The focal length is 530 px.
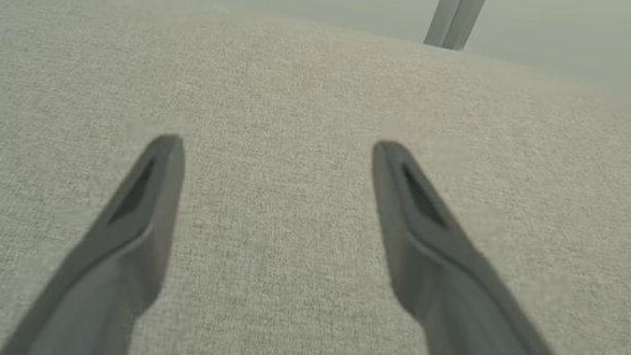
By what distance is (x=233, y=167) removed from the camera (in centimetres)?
26.7

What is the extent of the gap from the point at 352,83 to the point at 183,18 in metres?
0.141

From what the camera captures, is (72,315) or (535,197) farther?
(535,197)

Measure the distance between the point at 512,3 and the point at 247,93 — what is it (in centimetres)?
55.3

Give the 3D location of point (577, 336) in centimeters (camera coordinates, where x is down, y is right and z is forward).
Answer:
(6.8, 11.1, 24.2)

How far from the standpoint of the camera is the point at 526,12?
74.6 centimetres

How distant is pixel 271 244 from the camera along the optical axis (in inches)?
9.34

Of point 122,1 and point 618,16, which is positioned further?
point 618,16

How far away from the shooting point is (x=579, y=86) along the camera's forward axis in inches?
17.36

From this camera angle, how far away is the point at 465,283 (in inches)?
3.23

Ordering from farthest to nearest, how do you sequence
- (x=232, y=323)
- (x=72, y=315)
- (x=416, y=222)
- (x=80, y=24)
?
(x=80, y=24) → (x=232, y=323) → (x=416, y=222) → (x=72, y=315)

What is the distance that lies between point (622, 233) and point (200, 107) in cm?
24.0

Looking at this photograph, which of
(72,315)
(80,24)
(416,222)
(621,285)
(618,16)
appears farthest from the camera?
(618,16)

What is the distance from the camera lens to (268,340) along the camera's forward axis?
0.205m

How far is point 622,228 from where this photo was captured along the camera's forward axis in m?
0.304

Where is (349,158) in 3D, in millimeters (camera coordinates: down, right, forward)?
(-10, 18, 294)

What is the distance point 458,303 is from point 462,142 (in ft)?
0.861

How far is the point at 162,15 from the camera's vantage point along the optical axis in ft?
1.270

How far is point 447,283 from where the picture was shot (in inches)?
3.30

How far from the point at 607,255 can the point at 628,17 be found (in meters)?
0.607

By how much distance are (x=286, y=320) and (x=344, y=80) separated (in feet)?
0.646

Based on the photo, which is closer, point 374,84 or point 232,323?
point 232,323

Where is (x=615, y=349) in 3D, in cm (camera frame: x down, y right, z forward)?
(7.3, 12.7, 24.2)
